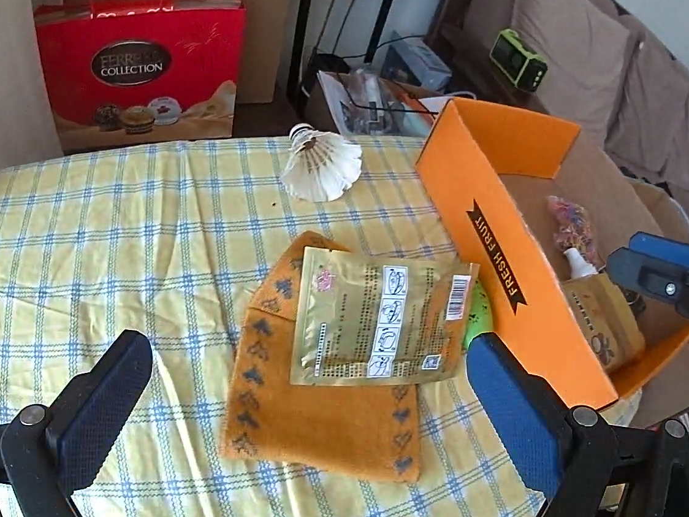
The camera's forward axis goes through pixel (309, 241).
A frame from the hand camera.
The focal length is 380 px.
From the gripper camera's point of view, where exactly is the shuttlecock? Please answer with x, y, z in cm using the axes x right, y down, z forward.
(1.4, -5.5, 34.8)
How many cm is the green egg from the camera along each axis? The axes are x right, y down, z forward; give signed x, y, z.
(13.0, 6.8, 25.9)
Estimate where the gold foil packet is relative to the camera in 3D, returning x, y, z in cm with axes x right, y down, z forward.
(4.1, 5.7, 22.7)
